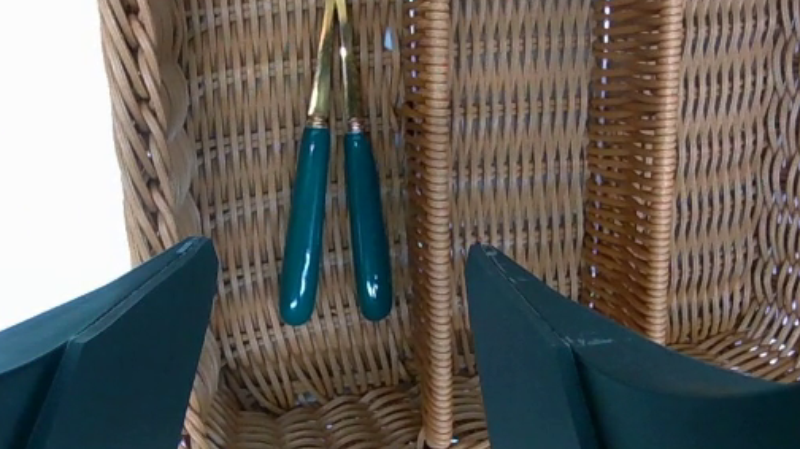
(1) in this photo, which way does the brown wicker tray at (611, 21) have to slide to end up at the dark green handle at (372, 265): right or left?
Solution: Left
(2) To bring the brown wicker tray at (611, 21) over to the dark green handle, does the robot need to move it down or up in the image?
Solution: Down
